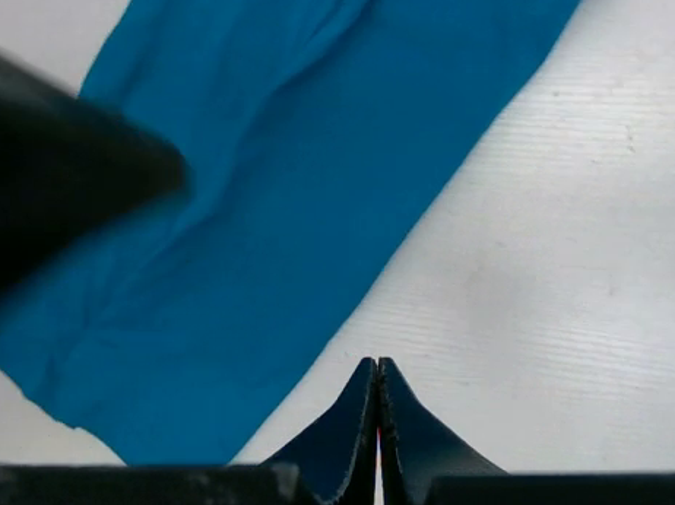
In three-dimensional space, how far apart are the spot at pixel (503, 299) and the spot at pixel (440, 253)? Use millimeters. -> about 43 mm
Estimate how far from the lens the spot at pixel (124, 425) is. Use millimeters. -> about 370 mm
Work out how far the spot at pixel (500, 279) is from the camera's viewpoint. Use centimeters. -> about 31.0 cm
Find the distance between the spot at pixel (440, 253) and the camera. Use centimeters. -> about 31.6 cm
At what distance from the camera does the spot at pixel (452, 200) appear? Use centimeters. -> about 31.1 cm
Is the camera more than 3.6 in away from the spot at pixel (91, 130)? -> yes
